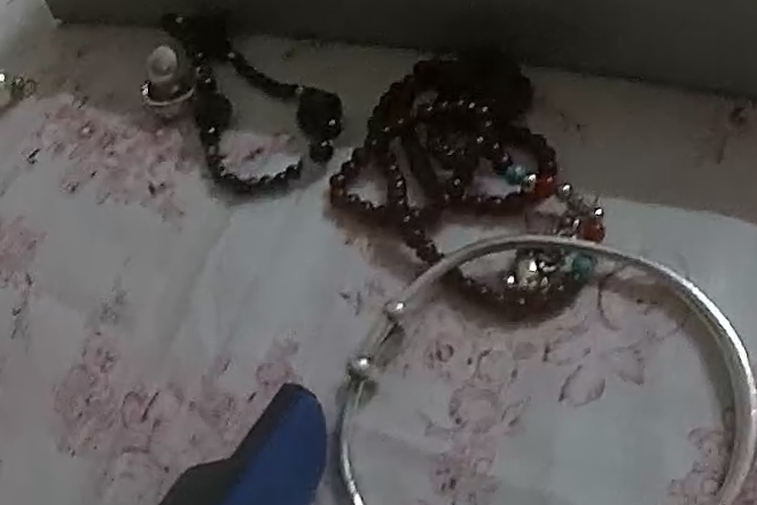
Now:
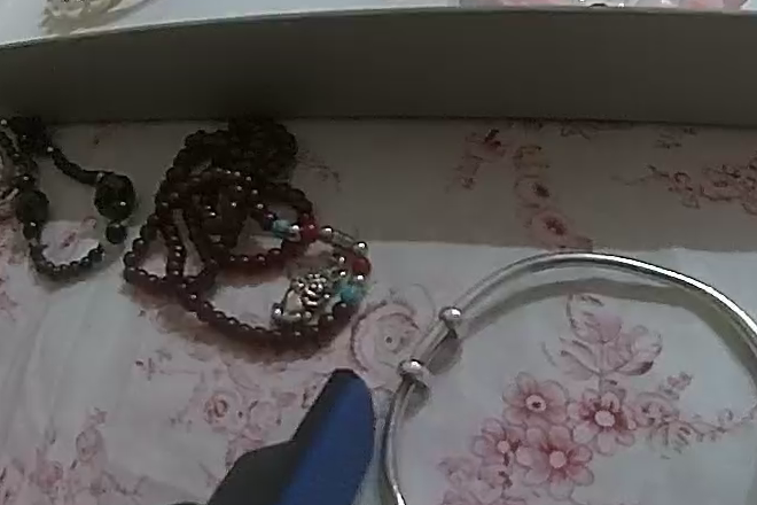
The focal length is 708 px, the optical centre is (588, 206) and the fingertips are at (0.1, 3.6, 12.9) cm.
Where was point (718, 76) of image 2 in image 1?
out of view
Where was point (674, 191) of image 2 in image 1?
out of view
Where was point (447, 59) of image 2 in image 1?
[695, 27]
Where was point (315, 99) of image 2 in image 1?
[546, 48]
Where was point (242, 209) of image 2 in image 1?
[482, 146]
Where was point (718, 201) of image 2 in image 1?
out of view
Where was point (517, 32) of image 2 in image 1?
out of view
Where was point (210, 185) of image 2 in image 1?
[447, 116]
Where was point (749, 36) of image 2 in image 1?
out of view
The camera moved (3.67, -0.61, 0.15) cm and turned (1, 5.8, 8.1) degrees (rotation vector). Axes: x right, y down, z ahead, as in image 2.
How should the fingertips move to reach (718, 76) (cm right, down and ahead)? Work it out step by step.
Same point in image 1: out of view, so can't triangulate
Depth by eye ~ 14.5 cm
Right of the camera = (x - centre x) * depth / focal length = (718 - 588) * 14.5 / 708 = 2.7 cm
Down from the camera = (y - centre y) * depth / focal length = (76 - 206) * 14.5 / 708 = -2.7 cm
Offset = (right, down, depth) - fingertips = (2.7, -2.7, 14.5) - (0.1, 3.6, 12.9) = (2.6, -6.3, 1.6) cm
Between the fingers? no
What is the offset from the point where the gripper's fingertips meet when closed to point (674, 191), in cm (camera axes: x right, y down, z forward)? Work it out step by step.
Same point in image 1: out of view, so can't triangulate
Depth by eye ~ 15.0 cm
Right of the camera = (x - centre x) * depth / focal length = (674 - 588) * 15.0 / 708 = 1.8 cm
Down from the camera = (y - centre y) * depth / focal length = (191 - 206) * 15.0 / 708 = -0.3 cm
Offset = (right, down, depth) - fingertips = (1.8, -0.3, 15.0) - (0.1, 3.6, 12.9) = (1.7, -3.9, 2.1) cm
Between the fingers? no
